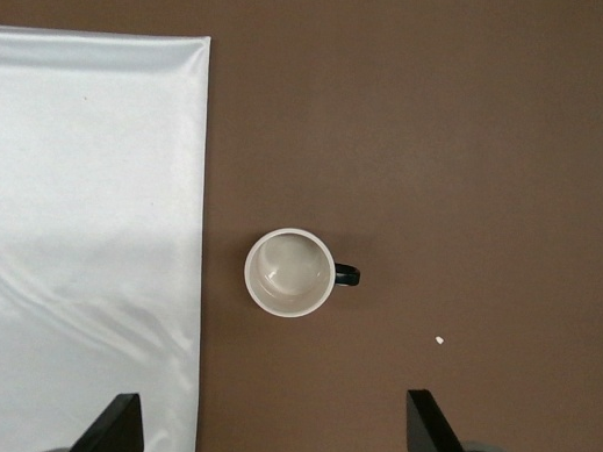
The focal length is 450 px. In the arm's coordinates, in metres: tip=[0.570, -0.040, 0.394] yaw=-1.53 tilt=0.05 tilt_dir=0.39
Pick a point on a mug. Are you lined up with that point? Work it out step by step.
Mug: at (293, 272)
Where the gripper would land: (298, 260)
Offset right in the picture ≈ -0.007 m
Offset up in the picture ≈ -0.015 m
Picture right, in the arm's axes = (cos(yaw), sin(yaw)) = (cos(-1.53), sin(-1.53)) = (0.041, -0.999)
Picture up, in the arm's axes = (-sin(yaw), cos(yaw)) = (0.999, 0.041)
Move = offset right × picture right + offset up × picture up = -0.007 × (0.041, -0.999) + (-0.015) × (0.999, 0.041) = (-0.015, 0.006) m
Goal = tip + move = (0.570, -0.040) + (-0.015, 0.006) = (0.555, -0.034) m
Distance to move = √((-0.015)² + 0.006²) = 0.016 m
Lined up (within 0.02 m)? 0.016 < 0.02, so yes
